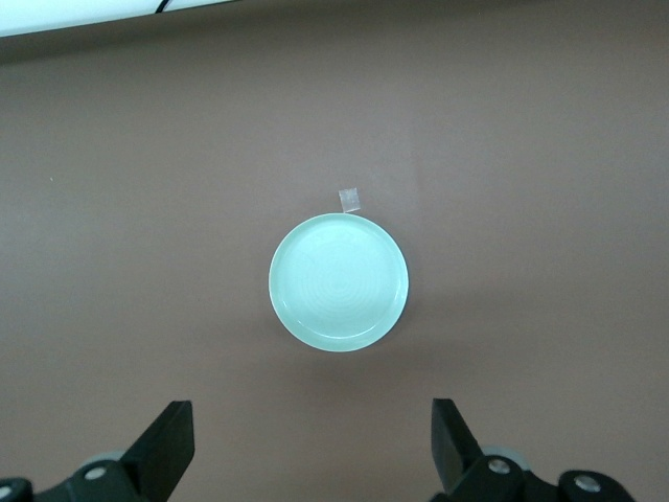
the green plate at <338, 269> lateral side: right
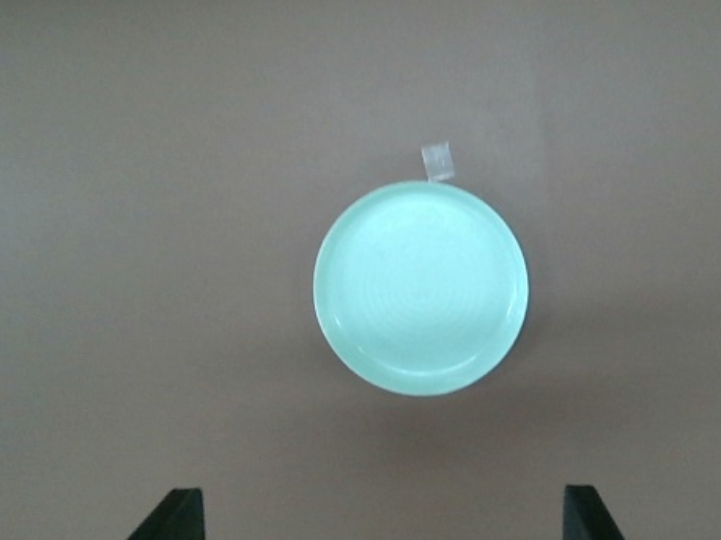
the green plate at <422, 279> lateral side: right
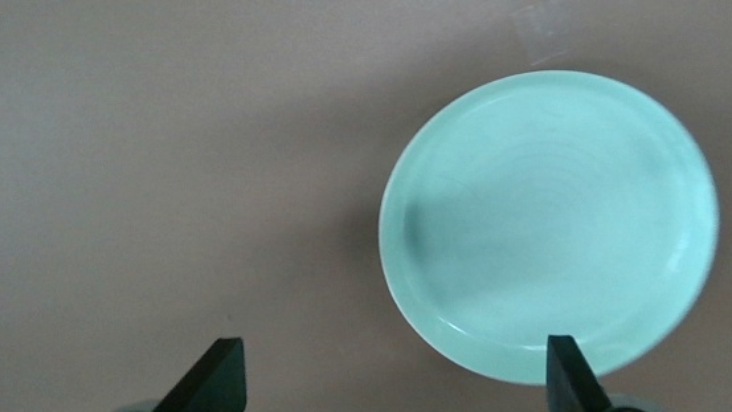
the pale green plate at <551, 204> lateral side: right
